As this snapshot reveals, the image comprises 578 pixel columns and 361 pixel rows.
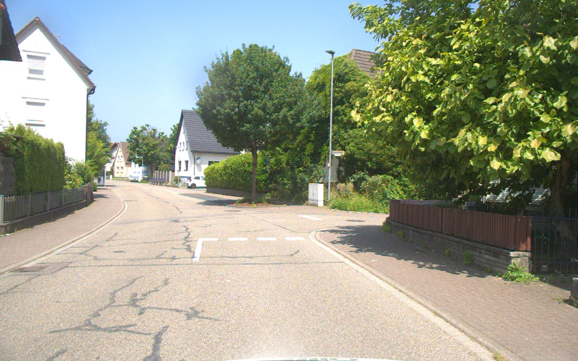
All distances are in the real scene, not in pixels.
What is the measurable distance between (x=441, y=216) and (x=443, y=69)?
295 cm

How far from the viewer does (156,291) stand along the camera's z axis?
6602mm

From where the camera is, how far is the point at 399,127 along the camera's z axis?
913 centimetres

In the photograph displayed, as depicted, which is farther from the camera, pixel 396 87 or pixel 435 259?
pixel 396 87

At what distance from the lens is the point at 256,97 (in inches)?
937

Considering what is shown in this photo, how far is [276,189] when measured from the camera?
33.7 m

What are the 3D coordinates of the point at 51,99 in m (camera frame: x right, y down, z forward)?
(-14.01, -4.29, 28.07)

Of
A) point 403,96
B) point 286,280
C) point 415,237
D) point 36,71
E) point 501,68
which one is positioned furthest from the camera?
point 36,71

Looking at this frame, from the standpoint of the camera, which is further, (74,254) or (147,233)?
(147,233)

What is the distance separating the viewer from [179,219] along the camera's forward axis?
17903 millimetres

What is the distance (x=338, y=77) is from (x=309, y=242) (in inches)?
759

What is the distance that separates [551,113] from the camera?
6.78 meters

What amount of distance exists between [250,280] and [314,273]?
1.17 m

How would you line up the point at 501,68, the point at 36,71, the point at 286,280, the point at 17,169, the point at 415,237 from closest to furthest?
the point at 286,280, the point at 501,68, the point at 415,237, the point at 17,169, the point at 36,71

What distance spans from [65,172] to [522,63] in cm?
1652

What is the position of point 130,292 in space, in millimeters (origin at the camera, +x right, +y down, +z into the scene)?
(-2243, 1504, 6662)

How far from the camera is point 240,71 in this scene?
23619 millimetres

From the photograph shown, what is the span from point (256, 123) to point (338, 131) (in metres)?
6.14

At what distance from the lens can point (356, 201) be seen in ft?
78.8

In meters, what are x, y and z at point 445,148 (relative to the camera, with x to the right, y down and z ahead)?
(2.52, -0.46, 8.10)

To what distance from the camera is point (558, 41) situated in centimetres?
658

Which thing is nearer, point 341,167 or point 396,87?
point 396,87

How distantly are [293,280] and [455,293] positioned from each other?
233 cm
